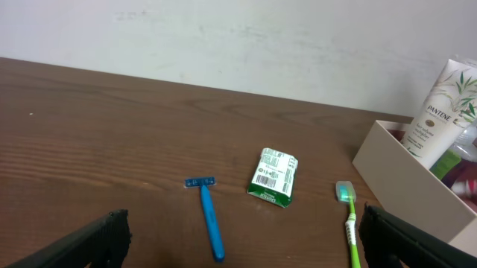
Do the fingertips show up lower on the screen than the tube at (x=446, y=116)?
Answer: Yes.
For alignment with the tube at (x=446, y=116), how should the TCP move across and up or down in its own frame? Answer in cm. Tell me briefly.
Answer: You'd move 25.7 centimetres to the right and 4.0 centimetres down.
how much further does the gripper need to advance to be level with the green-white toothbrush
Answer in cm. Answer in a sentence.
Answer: To be level with the green-white toothbrush, the gripper must still advance 21.3 centimetres.
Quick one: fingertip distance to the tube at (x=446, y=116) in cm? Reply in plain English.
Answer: Straight-line range from the fingertips to the tube at (x=446, y=116): 33.4 centimetres.
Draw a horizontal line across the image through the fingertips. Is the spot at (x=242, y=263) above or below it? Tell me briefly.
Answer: In the image, the spot at (x=242, y=263) is below the fingertips.
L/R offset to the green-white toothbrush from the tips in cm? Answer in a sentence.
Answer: Laterally, the green-white toothbrush lies away from the gripper tips by 15.5 centimetres to the right.
